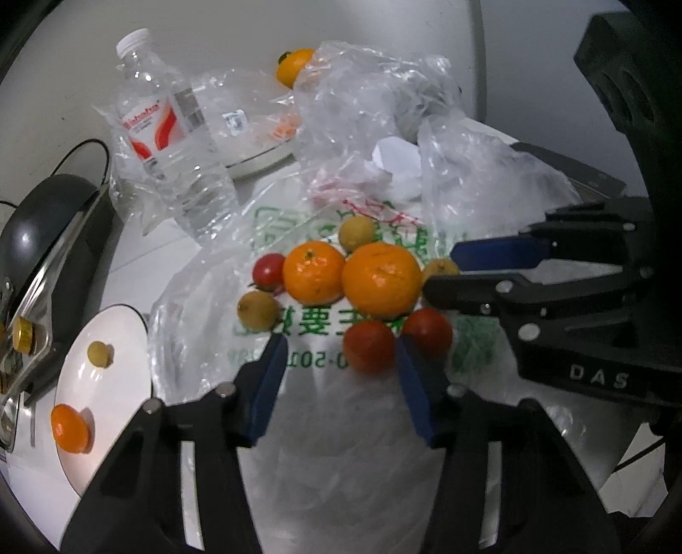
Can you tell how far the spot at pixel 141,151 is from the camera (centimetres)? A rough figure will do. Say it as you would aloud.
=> Fifteen centimetres
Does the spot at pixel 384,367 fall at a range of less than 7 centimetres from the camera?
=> No
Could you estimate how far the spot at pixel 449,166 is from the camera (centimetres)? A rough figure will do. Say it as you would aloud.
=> Nineteen centimetres
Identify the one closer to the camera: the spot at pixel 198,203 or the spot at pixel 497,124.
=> The spot at pixel 198,203
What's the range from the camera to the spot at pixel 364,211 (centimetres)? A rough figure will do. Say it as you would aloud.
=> Nineteen centimetres
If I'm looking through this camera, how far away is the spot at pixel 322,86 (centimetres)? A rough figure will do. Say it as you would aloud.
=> Seventeen centimetres
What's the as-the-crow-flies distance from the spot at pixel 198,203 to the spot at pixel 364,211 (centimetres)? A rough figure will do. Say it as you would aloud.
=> Fifteen centimetres
